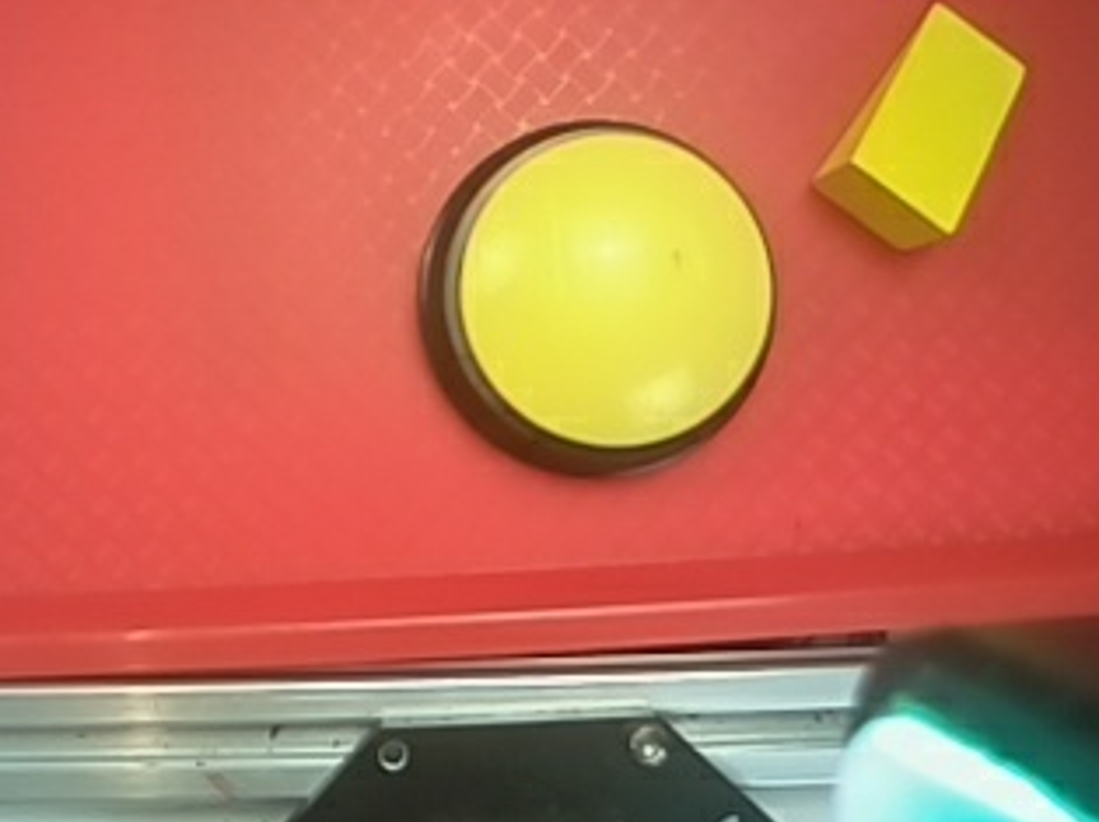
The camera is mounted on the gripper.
Jaw opening for the block, in cm? No need to be exact.
3 cm
I'd like the distance from the camera to the block. I need it in cm. No need to be exact.
28 cm
If I'm looking through this camera, how far away is the yellow button, in cm? No need to be exact.
26 cm
How far is the block @ (925, 127) away from the yellow button @ (610, 288), in cm? No need to be exact.
9 cm
